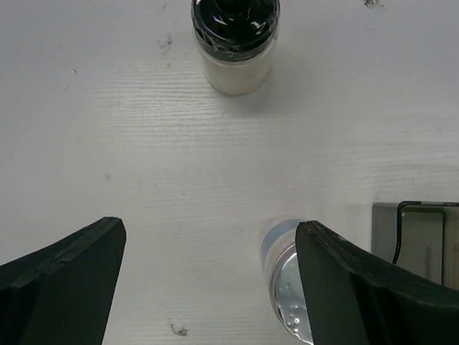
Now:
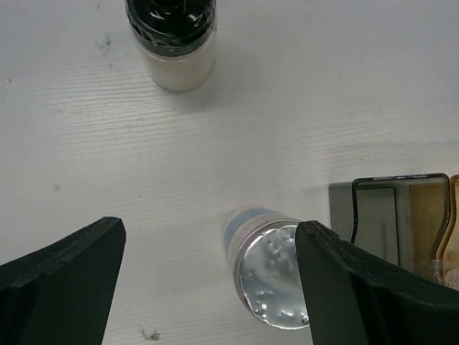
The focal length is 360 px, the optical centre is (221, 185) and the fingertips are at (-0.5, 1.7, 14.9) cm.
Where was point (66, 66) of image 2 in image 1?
[127, 62]
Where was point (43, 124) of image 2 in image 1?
[100, 115]
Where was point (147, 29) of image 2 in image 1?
[209, 34]
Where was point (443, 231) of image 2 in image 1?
out of view
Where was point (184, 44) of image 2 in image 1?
[244, 50]
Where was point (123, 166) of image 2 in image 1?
[170, 163]
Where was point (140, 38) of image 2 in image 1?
[202, 42]
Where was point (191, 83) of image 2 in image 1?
[246, 88]
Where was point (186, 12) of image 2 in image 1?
[249, 19]
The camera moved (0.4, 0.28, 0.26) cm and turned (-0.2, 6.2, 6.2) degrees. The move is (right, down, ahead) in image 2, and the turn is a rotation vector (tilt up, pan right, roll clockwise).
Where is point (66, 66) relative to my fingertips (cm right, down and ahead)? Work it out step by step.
In image 1: (127, 62)
Lens distortion: small
Corrected for the turn = (127, 62) rotated by (0.2, -6.2, -6.2) degrees = (70, 69)
Parallax in x = 70 − 66 = 4 px, too small to triangulate
Depth ≈ 32.4 cm
Right of the camera ≈ -14.1 cm
Down from the camera ≈ -10.8 cm
Offset = (right, down, depth) − fingertips = (-14.1, -10.8, 32.4) − (-0.5, 1.7, 14.9) = (-13.6, -12.5, 17.5) cm
Is that point where the fingertips would close? no
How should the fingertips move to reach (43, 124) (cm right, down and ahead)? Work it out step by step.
In image 1: (100, 115)
Lens distortion: small
Corrected for the turn = (100, 115) rotated by (0.2, -6.2, -6.2) degrees = (47, 127)
Parallax in x = 47 − 43 = 4 px, too small to triangulate
Depth ≈ 32.2 cm
Right of the camera ≈ -16.1 cm
Down from the camera ≈ -5.5 cm
Offset = (right, down, depth) − fingertips = (-16.1, -5.5, 32.2) − (-0.5, 1.7, 14.9) = (-15.6, -7.2, 17.3) cm
Is that point where the fingertips would close? no
